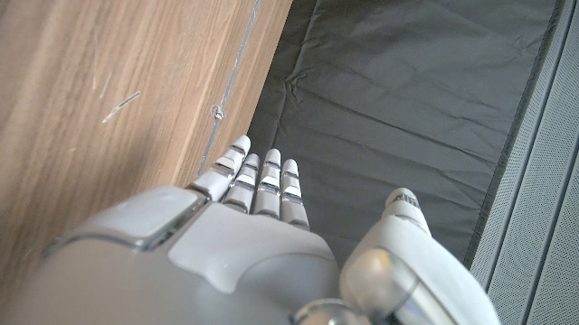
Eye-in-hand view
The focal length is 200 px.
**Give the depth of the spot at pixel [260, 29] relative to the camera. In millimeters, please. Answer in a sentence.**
The distance from the camera to the spot at pixel [260, 29] is 416 mm.

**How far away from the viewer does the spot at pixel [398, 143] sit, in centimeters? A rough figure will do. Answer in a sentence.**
Looking through the camera, the spot at pixel [398, 143] is about 66 cm away.

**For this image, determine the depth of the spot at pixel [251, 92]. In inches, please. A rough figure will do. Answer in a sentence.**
In camera coordinates, the spot at pixel [251, 92] has a depth of 20 in.

